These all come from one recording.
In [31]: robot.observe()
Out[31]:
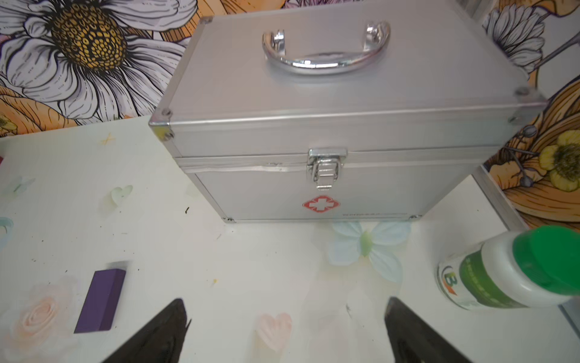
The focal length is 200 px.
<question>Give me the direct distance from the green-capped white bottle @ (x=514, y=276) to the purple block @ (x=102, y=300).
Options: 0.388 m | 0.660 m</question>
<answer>0.388 m</answer>
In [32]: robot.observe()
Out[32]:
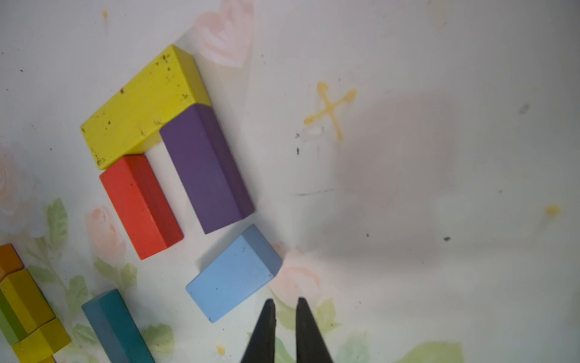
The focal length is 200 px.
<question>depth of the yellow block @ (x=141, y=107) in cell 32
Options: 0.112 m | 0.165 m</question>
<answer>0.112 m</answer>
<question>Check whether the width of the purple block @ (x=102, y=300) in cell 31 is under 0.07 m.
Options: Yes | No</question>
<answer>Yes</answer>
